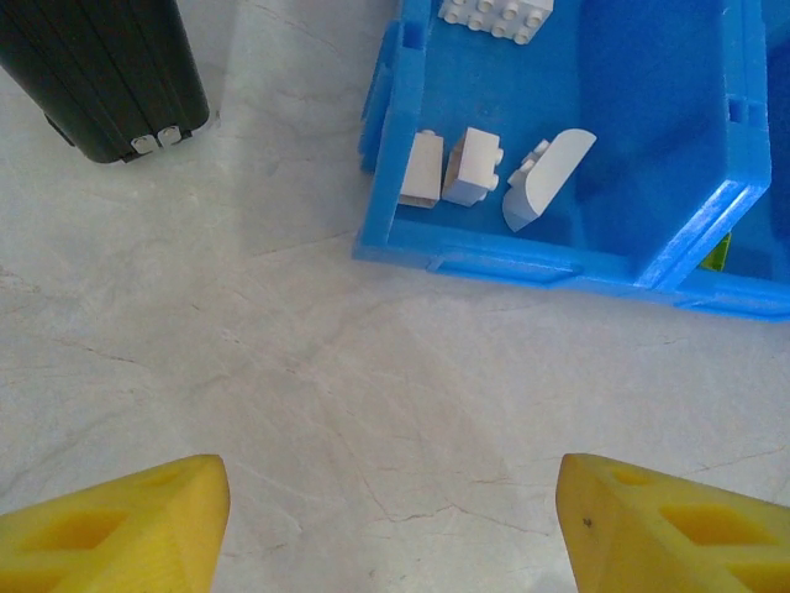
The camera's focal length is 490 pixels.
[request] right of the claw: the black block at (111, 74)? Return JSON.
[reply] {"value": false}
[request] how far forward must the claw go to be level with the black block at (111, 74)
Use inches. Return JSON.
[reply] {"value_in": 5}
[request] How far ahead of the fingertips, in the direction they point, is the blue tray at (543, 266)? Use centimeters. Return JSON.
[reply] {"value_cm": 15}
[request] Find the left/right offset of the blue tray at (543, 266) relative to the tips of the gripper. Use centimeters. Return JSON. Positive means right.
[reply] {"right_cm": 8}
